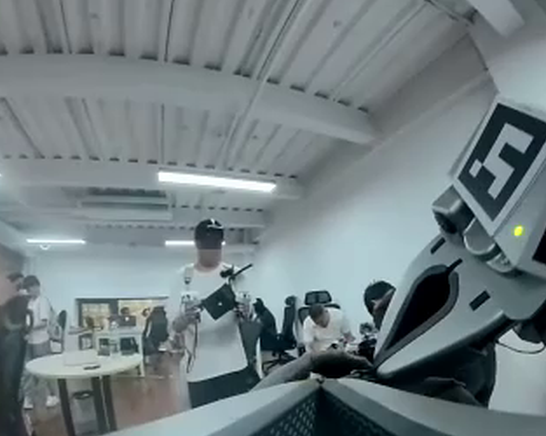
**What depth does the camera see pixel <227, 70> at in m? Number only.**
2.10

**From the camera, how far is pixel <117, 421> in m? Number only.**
2.16

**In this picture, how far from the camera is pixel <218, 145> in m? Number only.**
3.19

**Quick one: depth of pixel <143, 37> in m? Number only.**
1.71

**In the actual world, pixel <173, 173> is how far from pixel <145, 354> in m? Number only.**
3.34

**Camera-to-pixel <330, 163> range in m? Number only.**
3.41

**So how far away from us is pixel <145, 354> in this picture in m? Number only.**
4.03

